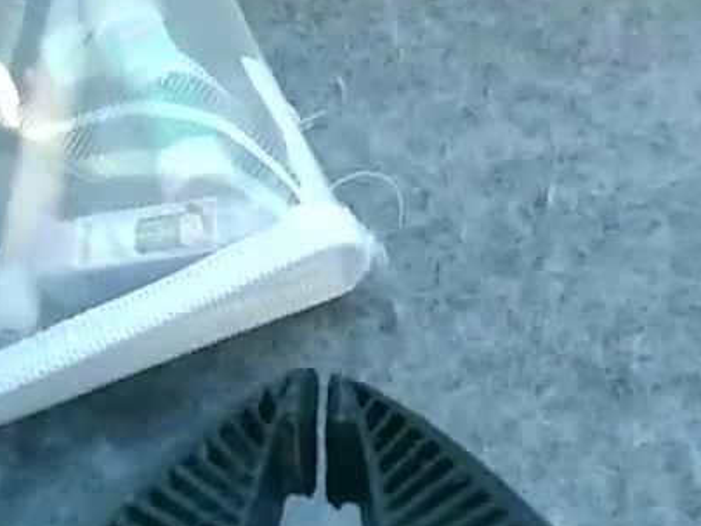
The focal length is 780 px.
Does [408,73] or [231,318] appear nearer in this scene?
[231,318]

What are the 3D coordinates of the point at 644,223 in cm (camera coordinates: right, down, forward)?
(7.5, -1.0, 19.6)

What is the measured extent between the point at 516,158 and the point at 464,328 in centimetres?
5.2

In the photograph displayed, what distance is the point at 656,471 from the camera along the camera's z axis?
167mm

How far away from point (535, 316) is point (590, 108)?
0.067 m

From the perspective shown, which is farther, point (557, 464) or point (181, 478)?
point (557, 464)

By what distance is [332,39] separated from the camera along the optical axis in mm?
230

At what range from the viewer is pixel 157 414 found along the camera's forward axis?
181mm

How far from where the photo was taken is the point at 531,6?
23.2 centimetres

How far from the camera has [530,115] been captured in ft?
0.694

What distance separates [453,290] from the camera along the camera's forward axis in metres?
0.187

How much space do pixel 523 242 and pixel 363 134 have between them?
0.053 m

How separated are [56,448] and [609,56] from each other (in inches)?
7.04

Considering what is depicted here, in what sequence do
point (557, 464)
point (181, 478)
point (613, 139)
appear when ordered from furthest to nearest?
point (613, 139)
point (557, 464)
point (181, 478)

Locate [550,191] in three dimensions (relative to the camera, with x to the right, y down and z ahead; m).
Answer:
(0.052, -0.018, 0.200)

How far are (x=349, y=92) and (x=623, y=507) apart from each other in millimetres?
127

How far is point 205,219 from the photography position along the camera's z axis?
177 mm

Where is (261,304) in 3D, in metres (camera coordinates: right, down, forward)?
(-0.020, 0.009, 0.173)

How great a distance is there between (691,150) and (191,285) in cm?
13.6

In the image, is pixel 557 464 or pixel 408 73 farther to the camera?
pixel 408 73

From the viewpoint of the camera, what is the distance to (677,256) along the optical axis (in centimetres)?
19.1

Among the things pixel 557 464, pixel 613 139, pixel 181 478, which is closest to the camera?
pixel 181 478

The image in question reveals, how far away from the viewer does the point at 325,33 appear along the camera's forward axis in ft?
0.758
